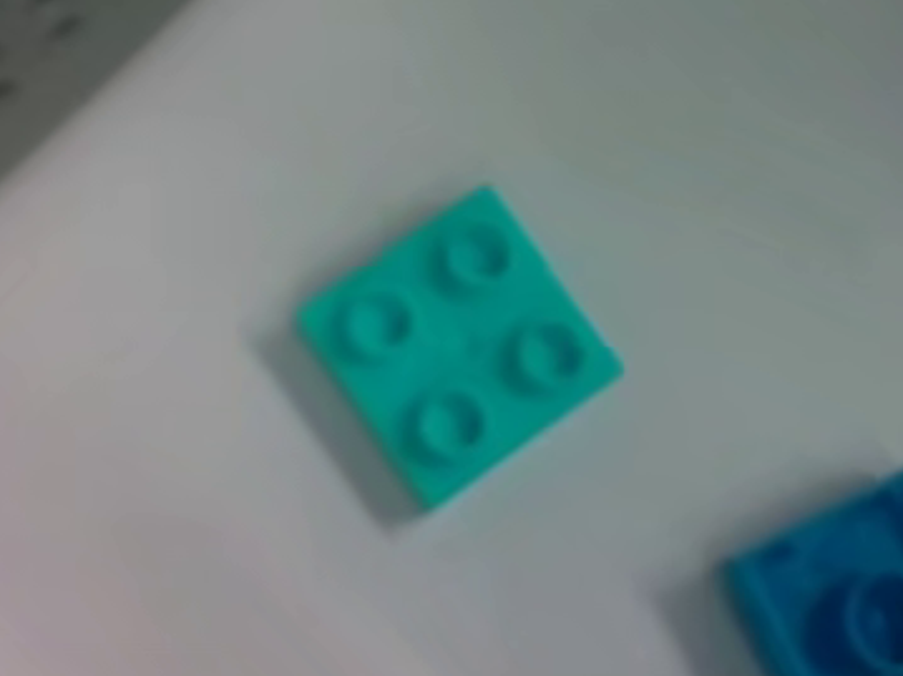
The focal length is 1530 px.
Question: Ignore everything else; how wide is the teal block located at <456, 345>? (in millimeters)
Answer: 31 millimeters

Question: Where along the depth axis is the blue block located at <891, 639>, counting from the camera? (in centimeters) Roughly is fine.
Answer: 20 centimeters

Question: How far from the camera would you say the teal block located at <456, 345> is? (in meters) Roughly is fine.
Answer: 0.20 meters

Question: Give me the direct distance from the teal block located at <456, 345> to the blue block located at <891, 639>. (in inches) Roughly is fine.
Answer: 3 inches

